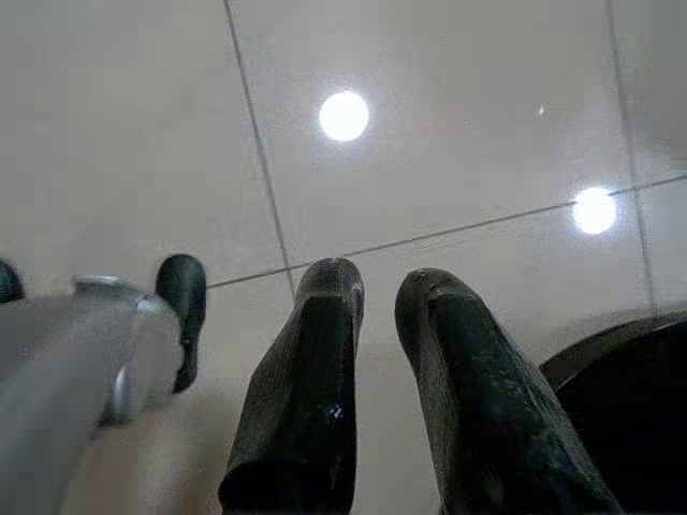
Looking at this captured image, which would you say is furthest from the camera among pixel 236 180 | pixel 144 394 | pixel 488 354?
pixel 236 180

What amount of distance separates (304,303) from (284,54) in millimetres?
591

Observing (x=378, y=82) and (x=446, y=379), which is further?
(x=378, y=82)

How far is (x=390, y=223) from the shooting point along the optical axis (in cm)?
61.4

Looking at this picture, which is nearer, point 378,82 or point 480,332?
point 480,332

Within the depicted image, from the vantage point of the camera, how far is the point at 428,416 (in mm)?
76

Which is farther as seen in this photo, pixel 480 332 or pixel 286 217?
pixel 286 217

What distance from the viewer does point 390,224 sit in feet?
2.02

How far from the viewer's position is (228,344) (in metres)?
0.60

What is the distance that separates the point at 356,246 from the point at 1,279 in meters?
0.46

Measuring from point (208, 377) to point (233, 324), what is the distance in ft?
0.26

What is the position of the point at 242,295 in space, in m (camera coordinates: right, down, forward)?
(-0.141, 0.060, 0.603)

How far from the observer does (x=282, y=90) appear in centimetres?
59.6

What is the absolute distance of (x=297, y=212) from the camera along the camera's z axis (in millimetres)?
605

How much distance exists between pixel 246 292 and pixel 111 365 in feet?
1.30

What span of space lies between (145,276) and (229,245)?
121mm

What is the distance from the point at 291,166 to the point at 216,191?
0.355ft

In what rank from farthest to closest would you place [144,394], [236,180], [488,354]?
[236,180]
[144,394]
[488,354]

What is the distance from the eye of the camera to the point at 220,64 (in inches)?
23.18

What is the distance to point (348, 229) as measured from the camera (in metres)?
0.61

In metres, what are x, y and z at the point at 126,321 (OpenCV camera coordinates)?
(-0.118, 0.037, 0.236)

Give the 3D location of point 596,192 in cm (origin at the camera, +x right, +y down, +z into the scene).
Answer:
(37.8, -9.0, 64.8)

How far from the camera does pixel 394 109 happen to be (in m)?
0.61
